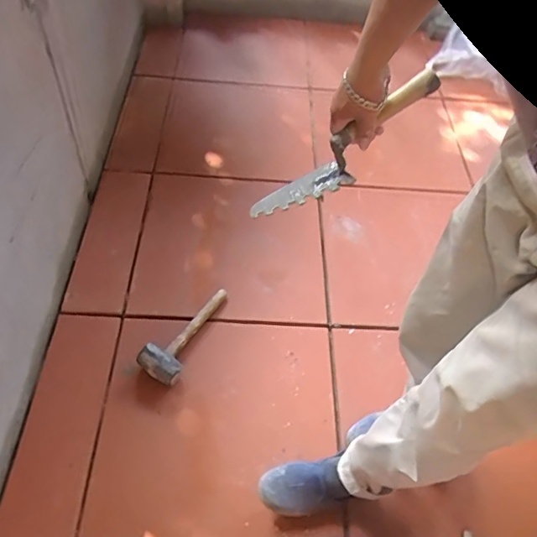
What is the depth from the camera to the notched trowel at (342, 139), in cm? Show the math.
Edges: (267, 215), (431, 69)
Real size across the line of sight ≈ 32.7 cm
Apparent size = √((431 - 267)² + (215 - 69)²) = 220 px
Focal length ≈ 490 px
Distance = focal length · real size / apparent size = 490 · 32.7 / 220 = 72.8 cm
